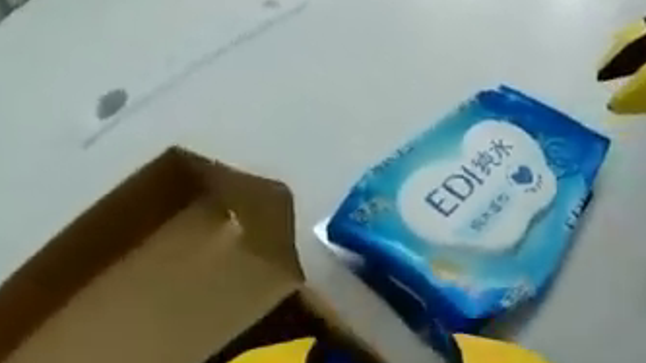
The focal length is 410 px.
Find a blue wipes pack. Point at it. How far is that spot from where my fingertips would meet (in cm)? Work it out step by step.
Where the fingertips would meet: at (376, 318), depth: about 12.4 cm
Blue wipes pack: at (472, 198), depth: about 23.4 cm
Ahead = object depth - fingertip depth = 23.4 - 12.4 = 11.0 cm
Right of the fingertips: about 5.3 cm
Down from the fingertips: about -2.8 cm
Total distance = sqrt(ahead^2 + right^2 + down^2) = sqrt(11.0^2 + 5.3^2 + (-2.8)^2) = 12.5 cm
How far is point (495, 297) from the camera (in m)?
0.19
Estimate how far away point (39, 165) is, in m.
0.29
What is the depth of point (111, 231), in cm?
22.1
